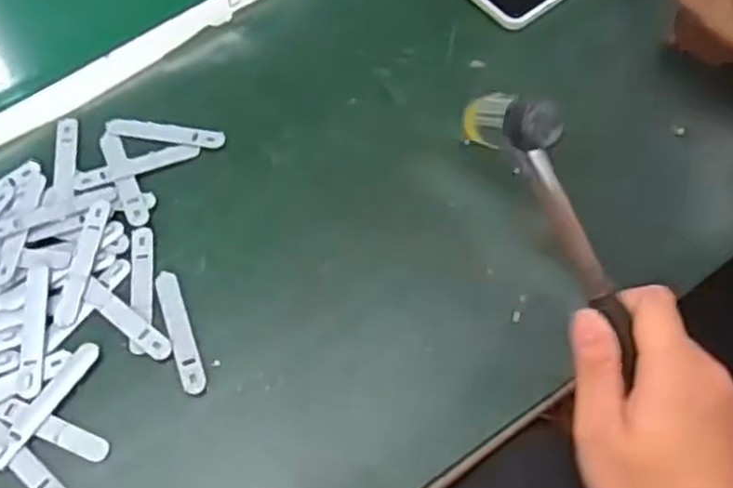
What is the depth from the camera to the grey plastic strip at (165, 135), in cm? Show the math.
Edges: (105, 125), (225, 142)
True size across the line of sight ≈ 9.4 cm
Size in pixels = sqrt((225 - 105)^2 + (142 - 125)^2) = 121 px
Focal length ≈ 740 px
Distance from the camera = focal length * true size / size in pixels = 740 * 9.4 / 121 = 57.5 cm
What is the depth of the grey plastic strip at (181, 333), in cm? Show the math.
Edges: (162, 271), (198, 396)
True size across the line of sight ≈ 8.8 cm
Size in pixels = sqrt((198 - 162)^2 + (396 - 271)^2) = 130 px
Distance from the camera = focal length * true size / size in pixels = 740 * 8.8 / 130 = 50.1 cm
